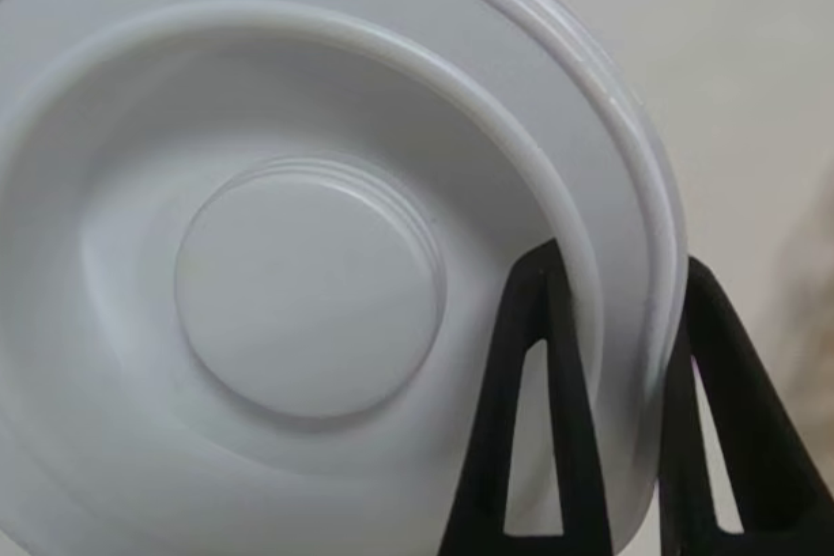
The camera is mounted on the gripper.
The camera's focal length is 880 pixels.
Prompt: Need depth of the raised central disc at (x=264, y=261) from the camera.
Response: It's about 17.8 centimeters away.

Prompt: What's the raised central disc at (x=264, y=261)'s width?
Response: I'd estimate 5.5 centimeters.

